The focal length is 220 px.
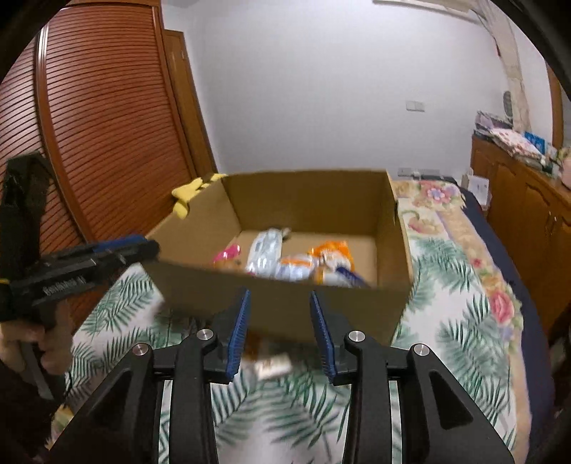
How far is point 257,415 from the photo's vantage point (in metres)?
0.168

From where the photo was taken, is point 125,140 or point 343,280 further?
point 125,140

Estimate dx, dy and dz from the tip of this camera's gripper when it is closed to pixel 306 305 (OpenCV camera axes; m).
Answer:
(0.021, 0.020, 0.044)

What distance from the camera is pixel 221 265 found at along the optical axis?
1.088ft

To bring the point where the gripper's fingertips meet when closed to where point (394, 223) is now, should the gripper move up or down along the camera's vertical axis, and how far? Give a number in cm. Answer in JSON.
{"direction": "up", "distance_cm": 5.1}

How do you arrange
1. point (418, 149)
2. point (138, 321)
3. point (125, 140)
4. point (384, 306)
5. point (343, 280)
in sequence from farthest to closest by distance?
point (418, 149) > point (125, 140) > point (138, 321) > point (343, 280) > point (384, 306)

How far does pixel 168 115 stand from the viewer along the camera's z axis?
0.911 m

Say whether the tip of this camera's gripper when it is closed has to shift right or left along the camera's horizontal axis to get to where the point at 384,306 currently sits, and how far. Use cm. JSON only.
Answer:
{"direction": "right", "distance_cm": 7.9}

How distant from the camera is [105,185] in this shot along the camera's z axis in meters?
0.644

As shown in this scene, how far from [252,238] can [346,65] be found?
5.718ft

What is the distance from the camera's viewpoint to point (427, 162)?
1579 millimetres

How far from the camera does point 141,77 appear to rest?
68.4 centimetres

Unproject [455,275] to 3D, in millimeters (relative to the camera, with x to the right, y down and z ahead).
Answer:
(271, 60, 254)

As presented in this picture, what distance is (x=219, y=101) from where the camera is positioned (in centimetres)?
179.0

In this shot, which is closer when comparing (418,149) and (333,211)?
(333,211)

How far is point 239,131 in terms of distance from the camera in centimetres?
194.6

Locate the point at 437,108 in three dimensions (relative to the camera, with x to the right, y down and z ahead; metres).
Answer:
(1.332, -1.081, 1.255)

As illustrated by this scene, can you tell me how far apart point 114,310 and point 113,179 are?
625 millimetres

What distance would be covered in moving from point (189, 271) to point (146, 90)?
1066 mm

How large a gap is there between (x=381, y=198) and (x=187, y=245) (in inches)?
12.66

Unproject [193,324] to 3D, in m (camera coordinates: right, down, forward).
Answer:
(-0.123, 0.126, 0.281)

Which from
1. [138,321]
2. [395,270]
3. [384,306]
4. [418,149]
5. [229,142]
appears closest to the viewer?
[384,306]

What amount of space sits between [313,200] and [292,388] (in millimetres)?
291

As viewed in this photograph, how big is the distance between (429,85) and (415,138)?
52.7 cm

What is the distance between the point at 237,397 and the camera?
188 mm

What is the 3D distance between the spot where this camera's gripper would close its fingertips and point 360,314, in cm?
7.6

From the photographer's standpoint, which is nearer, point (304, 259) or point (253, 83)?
point (304, 259)
